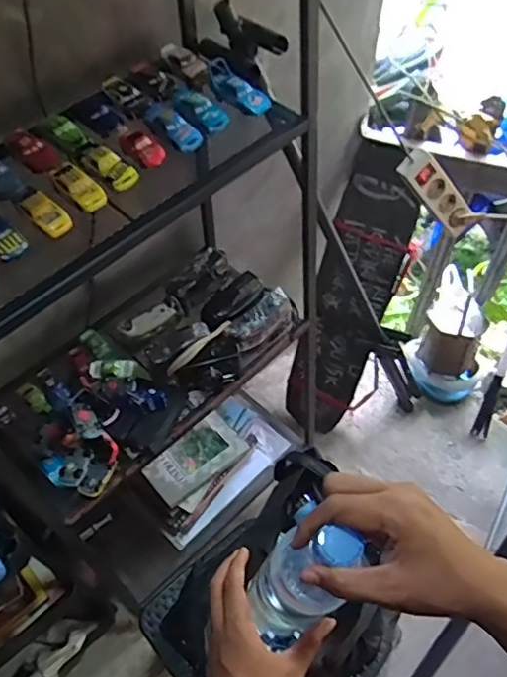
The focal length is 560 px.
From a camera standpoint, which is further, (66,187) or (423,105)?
(423,105)

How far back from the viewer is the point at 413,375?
5.767ft

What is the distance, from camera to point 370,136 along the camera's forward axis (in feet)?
4.593

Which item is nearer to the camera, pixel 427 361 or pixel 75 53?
pixel 75 53

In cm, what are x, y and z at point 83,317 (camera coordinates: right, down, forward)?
(-31.8, -3.2, 106.4)

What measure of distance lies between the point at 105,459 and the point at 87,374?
0.544 ft

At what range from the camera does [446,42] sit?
2.103 meters

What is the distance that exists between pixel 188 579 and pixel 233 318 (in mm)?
484

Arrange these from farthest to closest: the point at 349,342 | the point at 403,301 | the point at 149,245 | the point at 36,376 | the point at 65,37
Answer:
the point at 403,301 → the point at 349,342 → the point at 149,245 → the point at 36,376 → the point at 65,37

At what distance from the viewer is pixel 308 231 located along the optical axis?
924 mm

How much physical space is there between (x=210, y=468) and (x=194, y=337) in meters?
0.418

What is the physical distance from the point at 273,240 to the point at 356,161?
28.9cm

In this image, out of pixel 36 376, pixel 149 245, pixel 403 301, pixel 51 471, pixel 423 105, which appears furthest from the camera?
pixel 403 301

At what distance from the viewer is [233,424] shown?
1.349m

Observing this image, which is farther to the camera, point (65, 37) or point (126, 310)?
point (126, 310)

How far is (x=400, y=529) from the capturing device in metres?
0.335

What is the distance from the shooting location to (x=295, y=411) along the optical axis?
5.535ft

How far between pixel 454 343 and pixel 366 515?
138.6 centimetres

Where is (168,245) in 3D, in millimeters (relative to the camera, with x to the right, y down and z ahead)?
(-165, -172, 1125)

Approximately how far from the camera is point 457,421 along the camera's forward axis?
1.747m

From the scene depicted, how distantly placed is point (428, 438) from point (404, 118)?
865 millimetres

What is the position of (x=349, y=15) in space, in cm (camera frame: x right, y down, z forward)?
(18.7, -61.4, 118.8)

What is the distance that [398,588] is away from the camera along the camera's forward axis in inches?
13.04
